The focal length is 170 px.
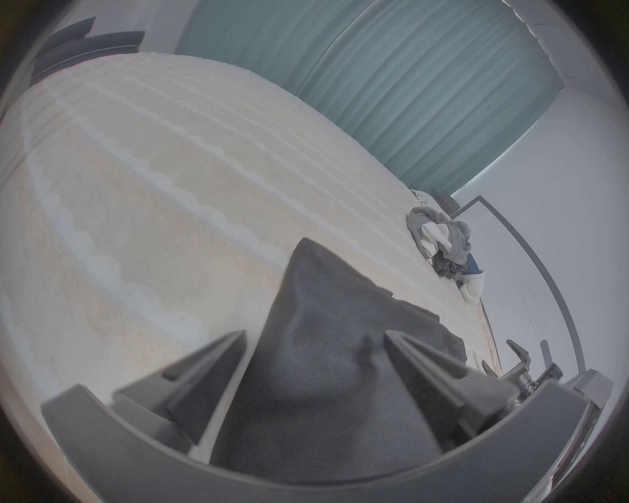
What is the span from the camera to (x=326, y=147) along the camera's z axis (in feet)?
1.356

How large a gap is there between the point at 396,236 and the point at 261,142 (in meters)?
0.309

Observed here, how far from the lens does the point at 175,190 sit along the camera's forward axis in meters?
0.108

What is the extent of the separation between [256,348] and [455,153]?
1920 millimetres

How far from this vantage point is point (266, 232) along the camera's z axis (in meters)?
0.141

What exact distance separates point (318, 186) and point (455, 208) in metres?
1.611

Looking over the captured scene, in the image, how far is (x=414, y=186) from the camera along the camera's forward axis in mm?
1473

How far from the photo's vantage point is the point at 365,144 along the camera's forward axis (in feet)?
4.293

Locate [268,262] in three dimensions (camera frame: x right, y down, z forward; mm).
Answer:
(-34, 8, 126)

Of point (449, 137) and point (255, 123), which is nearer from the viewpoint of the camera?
point (255, 123)

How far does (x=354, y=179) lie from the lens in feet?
1.270

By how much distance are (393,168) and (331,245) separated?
5.275 feet

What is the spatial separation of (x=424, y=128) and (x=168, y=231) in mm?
1754

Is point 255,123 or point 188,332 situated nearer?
point 188,332

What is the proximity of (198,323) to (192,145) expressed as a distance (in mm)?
179

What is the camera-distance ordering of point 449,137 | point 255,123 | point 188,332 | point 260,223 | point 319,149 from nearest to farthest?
point 188,332
point 260,223
point 255,123
point 319,149
point 449,137

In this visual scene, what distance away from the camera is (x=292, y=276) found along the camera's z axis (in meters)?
0.126

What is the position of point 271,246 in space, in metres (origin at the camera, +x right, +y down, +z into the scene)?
(-0.034, -0.004, 0.137)

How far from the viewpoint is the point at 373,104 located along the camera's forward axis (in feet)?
3.491

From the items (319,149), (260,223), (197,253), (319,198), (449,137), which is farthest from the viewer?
(449,137)

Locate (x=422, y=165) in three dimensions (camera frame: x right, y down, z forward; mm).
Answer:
(1011, -794, 1307)

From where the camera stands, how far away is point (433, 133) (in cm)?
107.6
